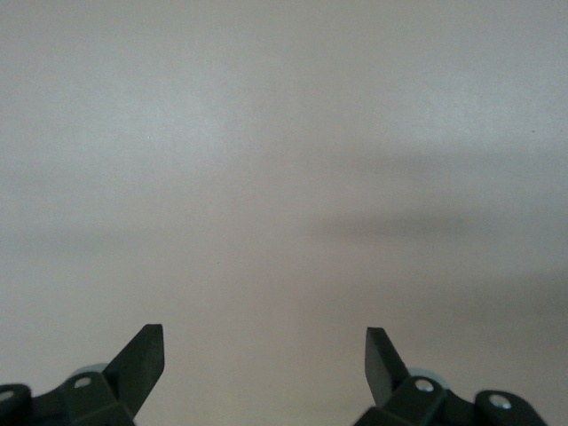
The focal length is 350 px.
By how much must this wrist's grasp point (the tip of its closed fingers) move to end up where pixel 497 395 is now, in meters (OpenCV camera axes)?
(0.071, -0.011, -0.066)

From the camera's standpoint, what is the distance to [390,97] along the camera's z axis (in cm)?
48.7

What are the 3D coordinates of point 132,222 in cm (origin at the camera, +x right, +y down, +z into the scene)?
(-23.7, 0.8, 52.8)

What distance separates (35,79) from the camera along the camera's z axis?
19.07 inches

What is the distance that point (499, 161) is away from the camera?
0.505 m

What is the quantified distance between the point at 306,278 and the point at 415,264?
0.568 ft

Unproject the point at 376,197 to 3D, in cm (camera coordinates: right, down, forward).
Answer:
(13.6, -2.9, 51.8)

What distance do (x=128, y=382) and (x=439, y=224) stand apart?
19.79 inches

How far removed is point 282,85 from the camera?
0.484 metres

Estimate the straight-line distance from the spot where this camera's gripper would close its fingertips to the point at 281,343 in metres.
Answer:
0.434

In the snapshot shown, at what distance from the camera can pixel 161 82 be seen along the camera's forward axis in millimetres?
484

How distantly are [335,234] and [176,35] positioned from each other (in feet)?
1.191

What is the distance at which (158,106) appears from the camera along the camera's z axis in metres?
0.491

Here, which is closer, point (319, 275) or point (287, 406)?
point (319, 275)

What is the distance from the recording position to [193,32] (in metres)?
0.470

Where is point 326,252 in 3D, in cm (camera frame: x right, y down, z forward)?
(6.2, 5.5, 53.7)

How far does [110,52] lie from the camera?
0.476m

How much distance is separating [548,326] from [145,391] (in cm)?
65.9

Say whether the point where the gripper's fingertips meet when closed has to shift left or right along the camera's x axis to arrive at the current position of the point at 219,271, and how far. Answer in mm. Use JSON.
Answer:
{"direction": "left", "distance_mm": 96}

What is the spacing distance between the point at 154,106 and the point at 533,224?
1.957ft

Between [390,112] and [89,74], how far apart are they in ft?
1.418

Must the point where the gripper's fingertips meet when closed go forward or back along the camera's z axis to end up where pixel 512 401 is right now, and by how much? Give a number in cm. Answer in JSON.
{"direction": "back", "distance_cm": 7.0}

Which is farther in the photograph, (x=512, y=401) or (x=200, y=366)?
(x=200, y=366)

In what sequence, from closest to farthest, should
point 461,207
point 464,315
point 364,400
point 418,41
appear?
point 418,41 → point 461,207 → point 464,315 → point 364,400

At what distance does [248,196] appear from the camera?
51.8 centimetres

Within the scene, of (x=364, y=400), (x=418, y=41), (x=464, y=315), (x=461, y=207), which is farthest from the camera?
(x=364, y=400)

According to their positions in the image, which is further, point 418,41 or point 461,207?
point 461,207
